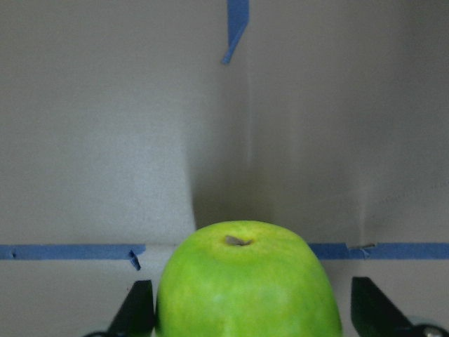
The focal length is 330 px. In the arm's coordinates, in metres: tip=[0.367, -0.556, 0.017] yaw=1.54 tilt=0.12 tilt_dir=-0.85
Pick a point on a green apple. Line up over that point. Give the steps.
Green apple: pixel (240, 279)
Spot straight below the gripper: (250, 264)
Offset right in the image ≈ -0.003 m
Offset up in the image ≈ 0.024 m (measured parallel to the ground, though from here the point appears below the landing spot)
Image right, in the arm's axes = (cos(yaw), sin(yaw)) = (cos(1.54), sin(1.54)) = (0.031, 1.000)
Image up, in the arm's axes = (-sin(yaw), cos(yaw)) = (-1.000, 0.031)
Move = offset right × image right + offset up × image up = -0.003 × (0.031, 1.000) + 0.024 × (-1.000, 0.031) = (-0.024, -0.002) m
New position = tip + move = (0.367, -0.556) + (-0.024, -0.002) = (0.343, -0.558) m
Length of the move = √((-0.024)² + (-0.002)²) = 0.024 m
Lined up to begin with (within 0.02 m)? 0.024 ≥ 0.02, so no
